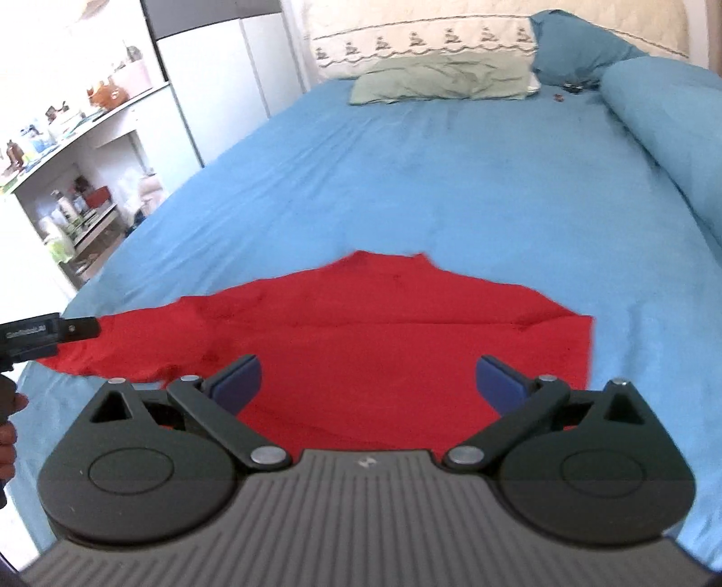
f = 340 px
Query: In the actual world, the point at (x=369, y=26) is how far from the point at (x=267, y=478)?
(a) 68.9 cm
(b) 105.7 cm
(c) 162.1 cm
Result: c
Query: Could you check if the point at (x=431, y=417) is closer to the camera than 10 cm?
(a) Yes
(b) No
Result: b
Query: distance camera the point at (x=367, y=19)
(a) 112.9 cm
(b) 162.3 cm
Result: a
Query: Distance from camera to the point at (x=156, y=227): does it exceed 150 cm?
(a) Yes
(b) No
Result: b
